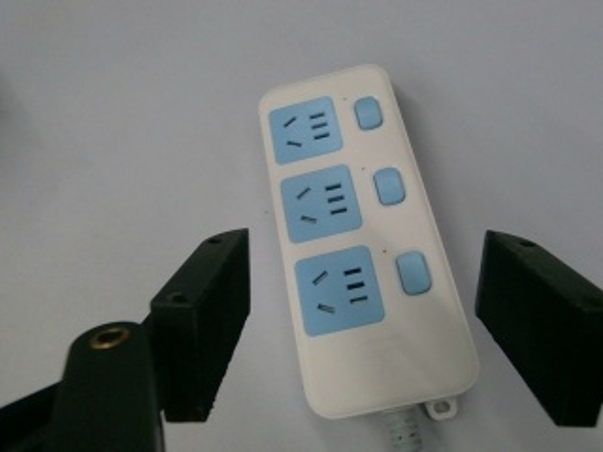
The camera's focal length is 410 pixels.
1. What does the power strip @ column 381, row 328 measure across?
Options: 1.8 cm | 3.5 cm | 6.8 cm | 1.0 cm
6.8 cm
